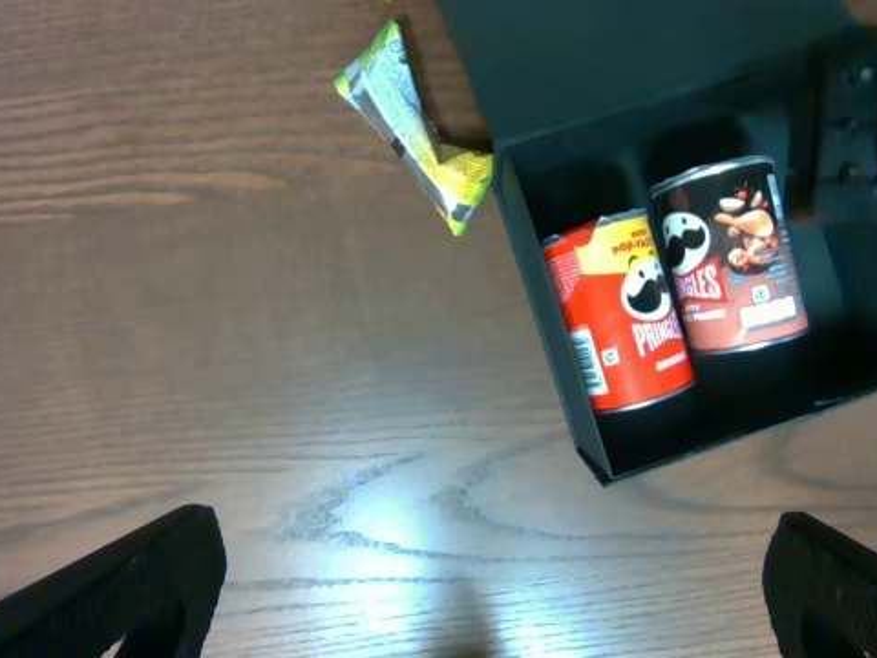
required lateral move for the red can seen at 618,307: right
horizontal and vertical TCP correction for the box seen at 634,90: right 76 millimeters, then up 48 millimeters
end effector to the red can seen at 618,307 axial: 215 millimeters
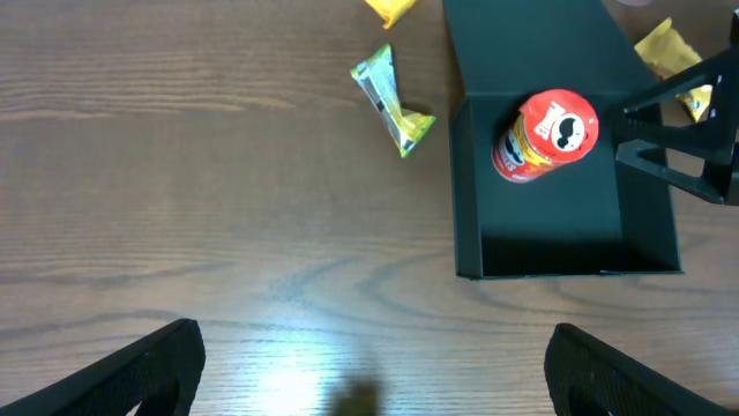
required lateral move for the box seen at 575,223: right
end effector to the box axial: 312 millimeters
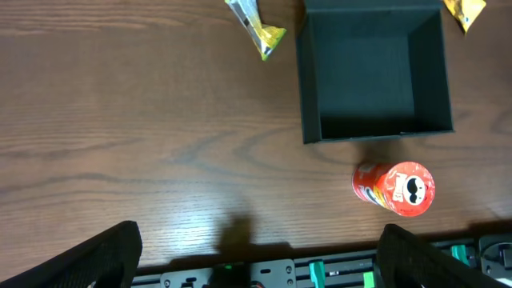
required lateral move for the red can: right
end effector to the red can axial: 206 millimeters
